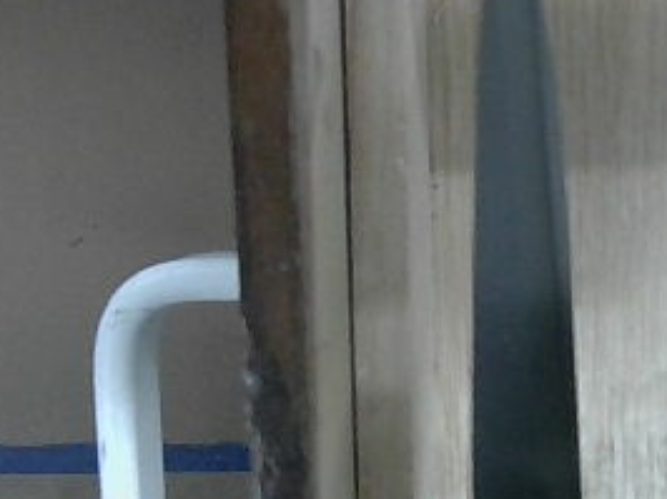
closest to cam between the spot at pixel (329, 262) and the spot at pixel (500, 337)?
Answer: The spot at pixel (500, 337)
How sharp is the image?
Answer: Somewhat blurry and grainy
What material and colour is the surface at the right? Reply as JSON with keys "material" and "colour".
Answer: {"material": "wood", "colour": "light brown"}
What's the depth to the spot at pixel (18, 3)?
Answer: 0.358 m
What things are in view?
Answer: A bent white bar, a blue strip, wooden panels with a worn dark brown edge, and a long dark grey tapered shape.
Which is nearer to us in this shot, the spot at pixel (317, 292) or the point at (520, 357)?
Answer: The point at (520, 357)
